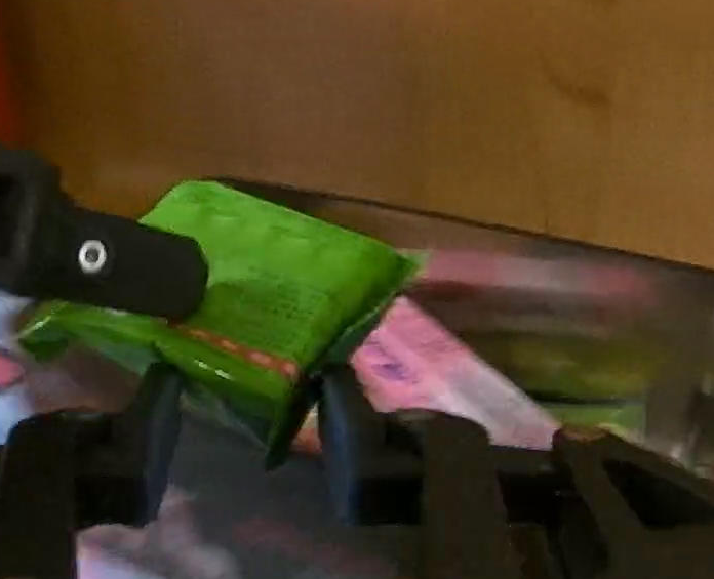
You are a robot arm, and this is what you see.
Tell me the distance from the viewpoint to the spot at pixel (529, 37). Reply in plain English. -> 12.0 inches.
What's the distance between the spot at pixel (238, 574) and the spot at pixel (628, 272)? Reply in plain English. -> Somewhere around 6.1 inches.
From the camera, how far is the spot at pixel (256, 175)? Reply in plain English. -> 15.5 inches.
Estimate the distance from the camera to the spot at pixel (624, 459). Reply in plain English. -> Approximately 3.4 inches.
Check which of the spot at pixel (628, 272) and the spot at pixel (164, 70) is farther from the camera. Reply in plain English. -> the spot at pixel (164, 70)
